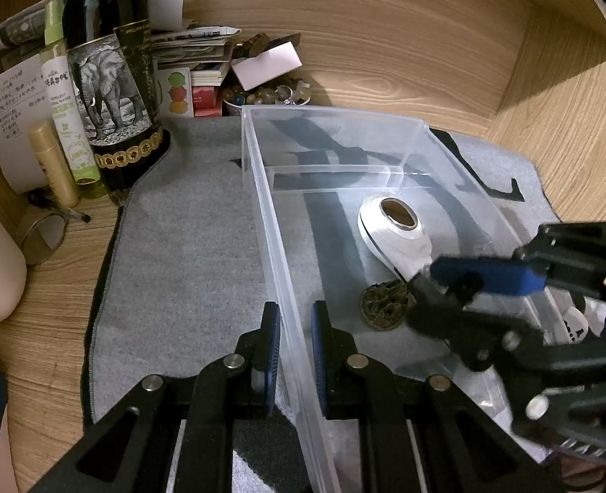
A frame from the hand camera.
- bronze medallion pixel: (385,304)
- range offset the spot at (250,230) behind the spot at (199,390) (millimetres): 140
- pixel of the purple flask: No purple flask visible.
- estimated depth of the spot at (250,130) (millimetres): 155
